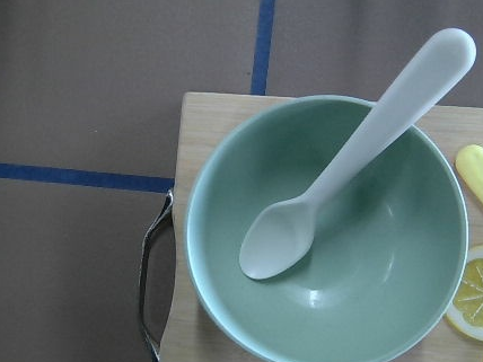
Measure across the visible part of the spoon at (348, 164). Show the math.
Actual span ≈ 16.0 cm
Opposite edges: (244, 273), (471, 39)
Span in the image = sqrt((471 - 244)^2 + (273 - 39)^2) = 326 px
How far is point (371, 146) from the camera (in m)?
0.252
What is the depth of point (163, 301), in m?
0.340
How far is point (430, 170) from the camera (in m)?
0.257
